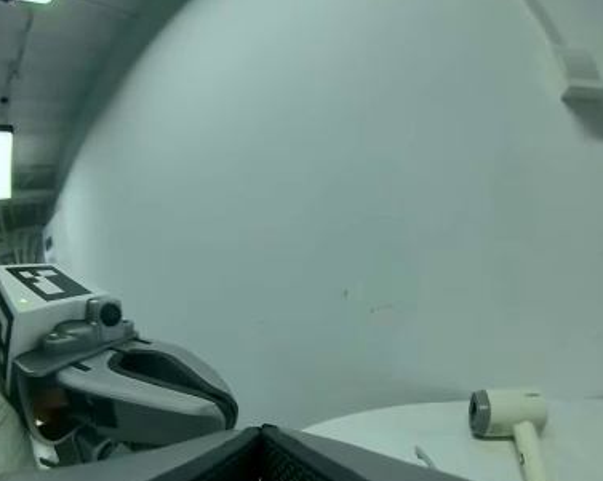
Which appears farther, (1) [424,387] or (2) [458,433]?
(1) [424,387]

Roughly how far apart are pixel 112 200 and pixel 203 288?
769mm

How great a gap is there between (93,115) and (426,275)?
1843 millimetres

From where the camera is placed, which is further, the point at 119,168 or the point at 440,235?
the point at 119,168

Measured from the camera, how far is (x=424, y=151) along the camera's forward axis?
17.28 inches

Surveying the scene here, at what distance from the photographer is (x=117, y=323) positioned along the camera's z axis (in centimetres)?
14.4

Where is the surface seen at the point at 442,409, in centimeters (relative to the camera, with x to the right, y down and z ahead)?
(27.7, 29.4, 35.2)

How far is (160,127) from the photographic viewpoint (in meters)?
0.797

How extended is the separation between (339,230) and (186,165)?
539mm

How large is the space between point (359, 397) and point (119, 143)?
1.385 meters

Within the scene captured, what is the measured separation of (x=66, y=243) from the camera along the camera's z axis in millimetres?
1463

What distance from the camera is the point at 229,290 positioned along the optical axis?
2.123 feet

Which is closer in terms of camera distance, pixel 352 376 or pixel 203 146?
pixel 352 376

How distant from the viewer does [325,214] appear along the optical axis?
527 millimetres

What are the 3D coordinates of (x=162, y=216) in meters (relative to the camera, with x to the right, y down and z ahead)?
(-0.490, -0.105, 0.791)

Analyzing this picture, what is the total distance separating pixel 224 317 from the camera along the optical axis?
65.7cm

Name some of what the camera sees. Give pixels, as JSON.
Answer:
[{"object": "dryer", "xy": [506, 414]}]

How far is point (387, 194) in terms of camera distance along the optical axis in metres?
0.471
